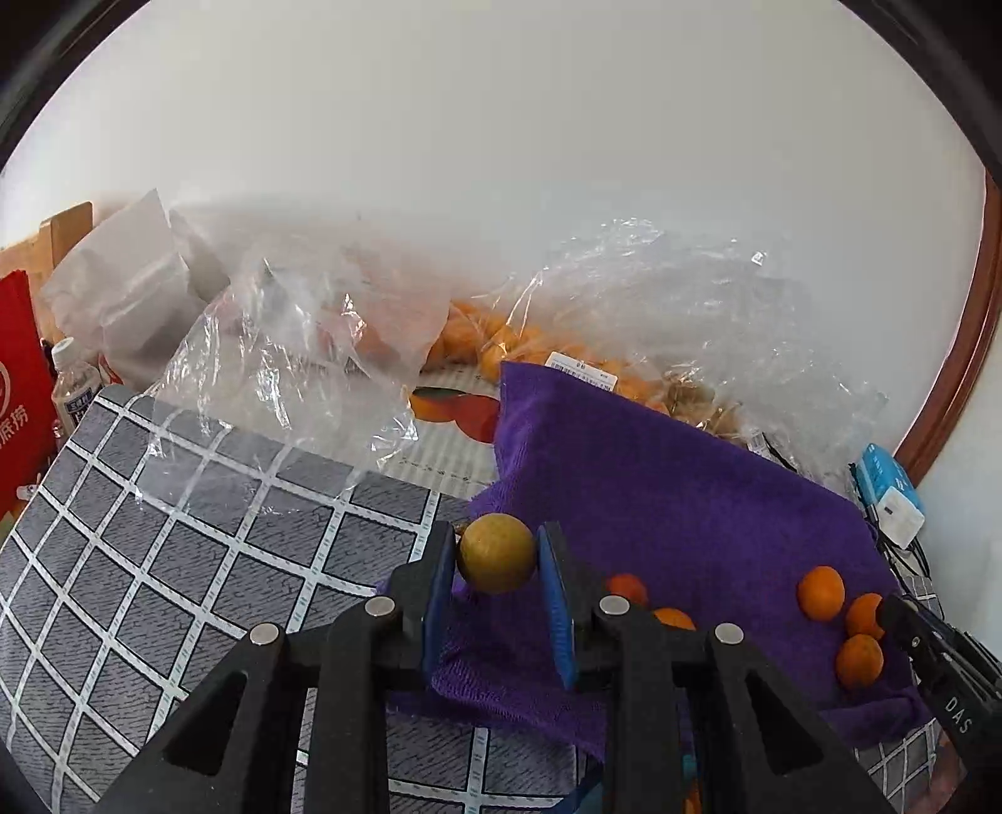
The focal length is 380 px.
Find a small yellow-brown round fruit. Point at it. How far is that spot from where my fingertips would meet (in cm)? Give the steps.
Where the fingertips would meet: at (494, 532), depth ≈ 13.1 cm
Small yellow-brown round fruit: at (495, 561), depth ≈ 10.7 cm
Ahead = object depth - fingertip depth = 10.7 - 13.1 = -2.4 cm
Right of the fingertips ≈ 0.0 cm
Down from the fingertips ≈ 0.2 cm
Total distance = sqrt(ahead^2 + right^2 + down^2) = sqrt((-2.4)^2 + 0.0^2 + 0.2^2) = 2.4 cm
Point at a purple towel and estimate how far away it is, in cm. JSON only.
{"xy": [721, 532], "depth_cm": 22.4}
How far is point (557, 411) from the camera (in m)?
0.24
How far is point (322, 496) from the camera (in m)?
0.18
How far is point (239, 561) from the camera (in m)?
0.14
